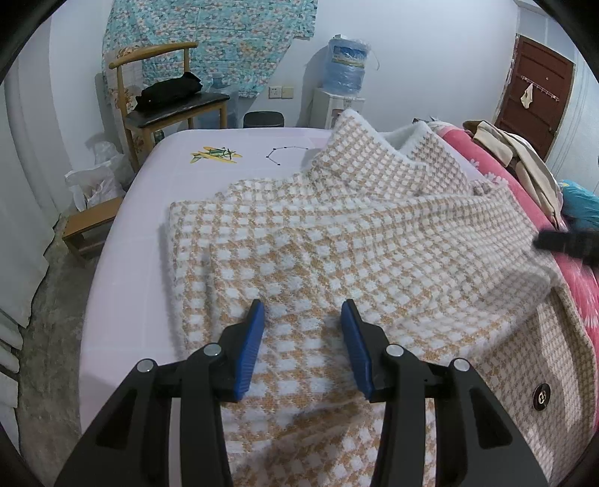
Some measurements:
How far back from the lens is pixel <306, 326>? Looks like 11.9 centimeters.
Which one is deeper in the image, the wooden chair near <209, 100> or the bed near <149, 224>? That's the wooden chair.
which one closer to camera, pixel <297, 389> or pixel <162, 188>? That would be pixel <297, 389>.
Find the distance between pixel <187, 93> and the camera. About 72.5 centimeters.
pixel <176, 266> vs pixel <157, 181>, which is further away Pixel <157, 181>, it's more distant.
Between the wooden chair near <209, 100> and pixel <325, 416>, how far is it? About 101.6 centimeters apart.
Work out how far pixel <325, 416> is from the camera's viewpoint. Roughly 9.3 centimeters from the viewpoint.
